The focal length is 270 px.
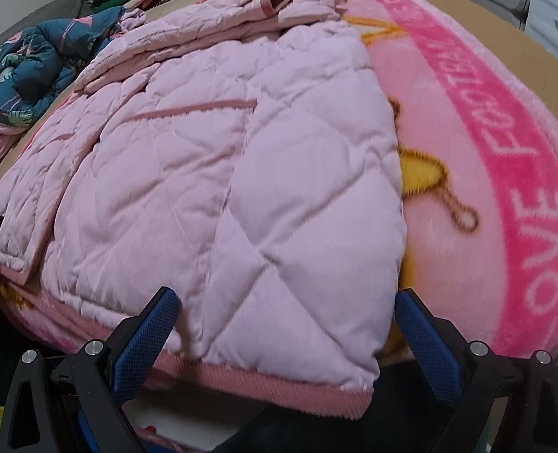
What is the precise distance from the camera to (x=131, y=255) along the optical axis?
0.13 meters

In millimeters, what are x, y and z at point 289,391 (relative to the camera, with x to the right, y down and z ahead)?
(4, 65, 92)

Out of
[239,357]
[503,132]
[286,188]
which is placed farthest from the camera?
[503,132]

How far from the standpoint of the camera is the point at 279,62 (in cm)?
21.3

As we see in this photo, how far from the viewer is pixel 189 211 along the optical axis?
0.439 ft

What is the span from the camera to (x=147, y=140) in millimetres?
175

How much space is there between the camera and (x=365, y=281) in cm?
9.8

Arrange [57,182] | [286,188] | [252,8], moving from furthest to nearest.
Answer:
1. [252,8]
2. [57,182]
3. [286,188]

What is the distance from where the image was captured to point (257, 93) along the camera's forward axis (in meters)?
0.19

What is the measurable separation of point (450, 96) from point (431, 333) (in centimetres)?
21.4

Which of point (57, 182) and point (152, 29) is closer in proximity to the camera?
point (57, 182)

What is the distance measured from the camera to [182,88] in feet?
0.75

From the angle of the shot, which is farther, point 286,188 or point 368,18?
point 368,18

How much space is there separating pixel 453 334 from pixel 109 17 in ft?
4.43

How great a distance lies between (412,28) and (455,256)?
0.35 meters

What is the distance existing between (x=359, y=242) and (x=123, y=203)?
13.6 cm

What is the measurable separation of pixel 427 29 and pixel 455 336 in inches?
16.33

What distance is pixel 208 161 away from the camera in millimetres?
149

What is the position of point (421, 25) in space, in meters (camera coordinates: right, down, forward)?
(0.217, -0.307, 0.280)

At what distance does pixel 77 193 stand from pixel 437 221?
0.27m

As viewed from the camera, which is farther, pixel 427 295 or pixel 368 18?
pixel 368 18

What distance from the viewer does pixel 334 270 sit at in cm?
10.1

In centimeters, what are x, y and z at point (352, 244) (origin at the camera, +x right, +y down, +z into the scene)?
(3.0, 0.7, 10.5)
